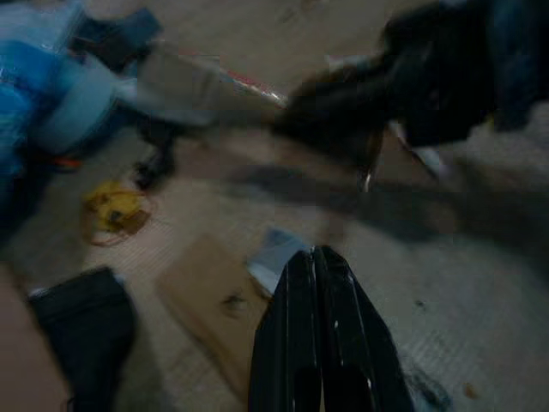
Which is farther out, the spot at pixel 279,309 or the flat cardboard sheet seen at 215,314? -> The flat cardboard sheet seen at 215,314.
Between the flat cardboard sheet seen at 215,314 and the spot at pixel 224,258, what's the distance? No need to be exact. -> ~3 centimeters.
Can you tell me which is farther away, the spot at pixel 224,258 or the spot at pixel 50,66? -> The spot at pixel 50,66.
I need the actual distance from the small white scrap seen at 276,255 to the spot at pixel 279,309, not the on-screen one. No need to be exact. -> ~11 centimeters.
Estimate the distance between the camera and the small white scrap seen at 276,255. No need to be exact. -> ~19 centimeters.
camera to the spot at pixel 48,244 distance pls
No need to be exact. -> ~23 centimeters.
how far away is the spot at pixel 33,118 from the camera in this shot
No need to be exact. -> ~23 centimeters.
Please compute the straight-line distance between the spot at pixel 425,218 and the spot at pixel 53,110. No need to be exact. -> ~25 centimeters.
